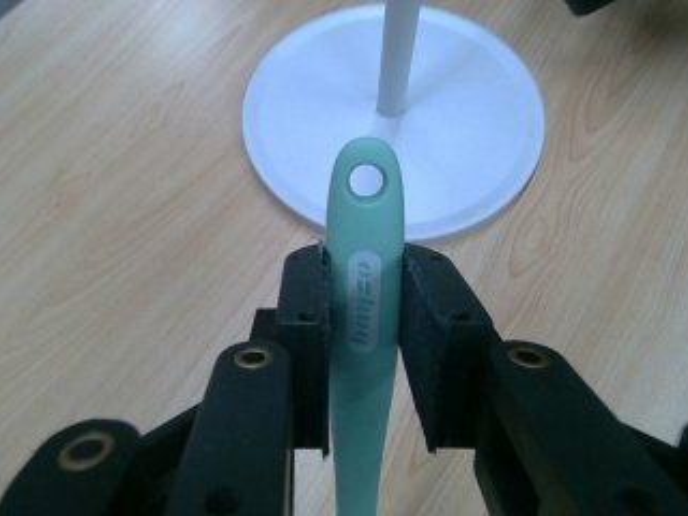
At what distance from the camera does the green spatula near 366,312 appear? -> 4.2 inches
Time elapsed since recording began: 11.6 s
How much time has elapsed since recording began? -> 11.6 seconds
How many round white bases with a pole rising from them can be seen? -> There is one round white base with a pole.
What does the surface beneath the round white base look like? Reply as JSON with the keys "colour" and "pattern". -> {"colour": "light brown", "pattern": "wood grain"}
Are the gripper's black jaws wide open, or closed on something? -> The jaws are closed on a green handle.
